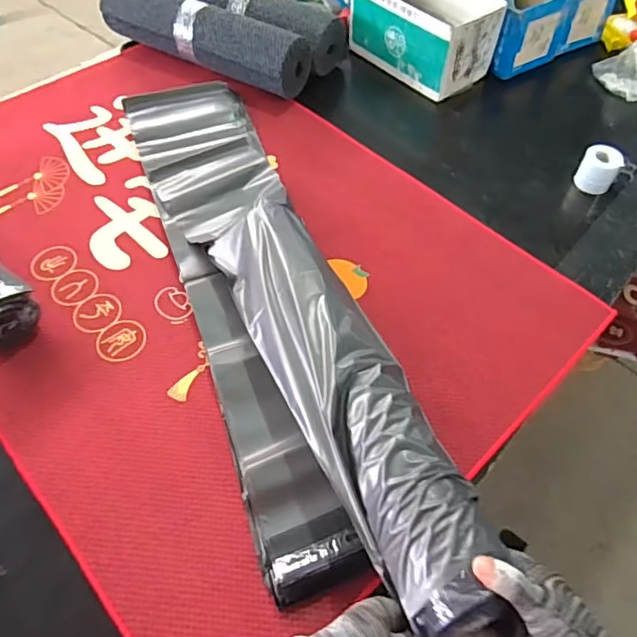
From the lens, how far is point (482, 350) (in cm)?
78.6

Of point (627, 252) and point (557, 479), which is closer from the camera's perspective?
point (627, 252)

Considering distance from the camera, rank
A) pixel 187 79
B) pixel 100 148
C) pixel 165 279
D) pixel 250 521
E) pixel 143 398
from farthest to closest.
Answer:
pixel 187 79 > pixel 100 148 > pixel 165 279 > pixel 143 398 > pixel 250 521

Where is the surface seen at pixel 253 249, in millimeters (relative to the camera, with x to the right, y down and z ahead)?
(-92, -99, 760)

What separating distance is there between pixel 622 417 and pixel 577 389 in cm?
13.7

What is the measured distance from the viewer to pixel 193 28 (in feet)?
3.44

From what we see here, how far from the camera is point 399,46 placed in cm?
107.7

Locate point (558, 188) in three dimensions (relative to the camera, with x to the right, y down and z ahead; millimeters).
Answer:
(452, -246, 983)

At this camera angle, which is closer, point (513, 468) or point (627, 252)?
point (627, 252)

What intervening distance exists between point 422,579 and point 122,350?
525mm

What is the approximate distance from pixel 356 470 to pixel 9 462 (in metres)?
0.47

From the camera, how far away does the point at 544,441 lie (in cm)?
149.3

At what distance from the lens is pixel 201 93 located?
1064 mm

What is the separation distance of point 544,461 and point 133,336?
1.18 m

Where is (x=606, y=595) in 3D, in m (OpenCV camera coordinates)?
(0.702, 0.674, 1.307)

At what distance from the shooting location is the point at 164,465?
70.3 cm

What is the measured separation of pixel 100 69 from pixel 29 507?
900mm

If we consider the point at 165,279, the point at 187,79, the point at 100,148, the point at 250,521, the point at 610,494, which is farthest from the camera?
the point at 610,494

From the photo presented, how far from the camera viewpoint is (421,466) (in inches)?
21.00

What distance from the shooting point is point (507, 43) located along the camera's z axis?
3.498 ft

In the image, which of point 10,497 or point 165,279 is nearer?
point 10,497

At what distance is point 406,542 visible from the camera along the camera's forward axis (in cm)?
50.2

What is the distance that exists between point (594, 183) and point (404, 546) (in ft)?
2.56
